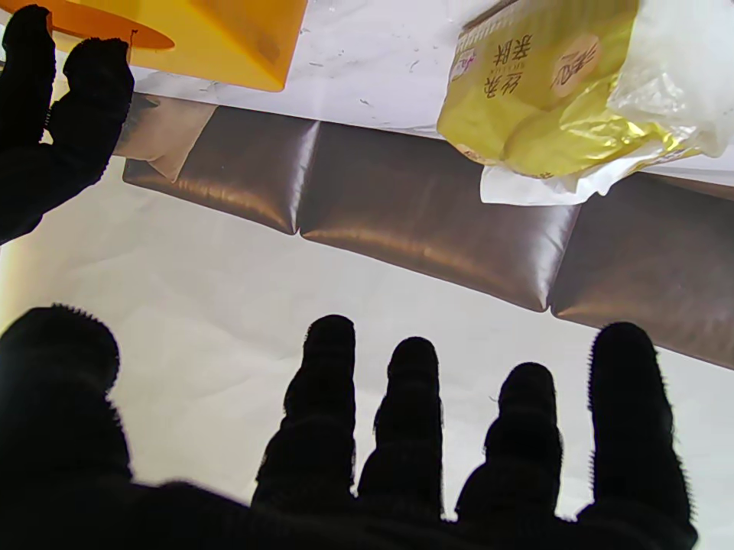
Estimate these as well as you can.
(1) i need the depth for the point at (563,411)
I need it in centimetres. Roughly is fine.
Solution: 51 cm
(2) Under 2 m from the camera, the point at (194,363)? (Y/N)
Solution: Y
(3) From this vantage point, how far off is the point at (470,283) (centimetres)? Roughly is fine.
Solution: 55 cm
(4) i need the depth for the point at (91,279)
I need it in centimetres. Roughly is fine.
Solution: 83 cm
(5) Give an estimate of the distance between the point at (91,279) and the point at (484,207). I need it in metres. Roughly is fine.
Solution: 0.75 m
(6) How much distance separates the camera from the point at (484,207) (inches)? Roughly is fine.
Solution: 22 in
